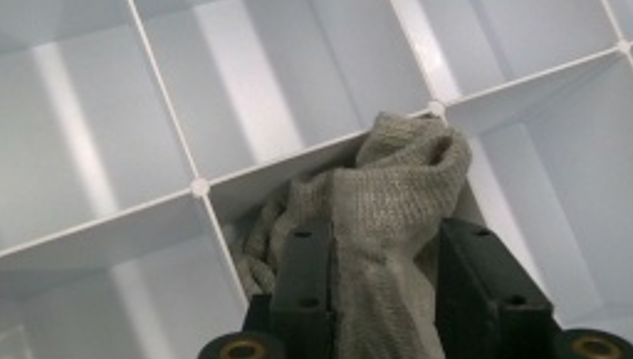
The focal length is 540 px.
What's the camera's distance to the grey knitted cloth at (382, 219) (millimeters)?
About 105 millimeters

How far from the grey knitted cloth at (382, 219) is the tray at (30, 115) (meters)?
About 0.120 meters

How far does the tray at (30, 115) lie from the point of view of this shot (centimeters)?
About 16.8 centimeters

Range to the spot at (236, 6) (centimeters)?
About 18.8 centimeters

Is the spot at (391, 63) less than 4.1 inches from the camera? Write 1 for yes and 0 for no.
0

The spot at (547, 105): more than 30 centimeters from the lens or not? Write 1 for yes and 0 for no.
0

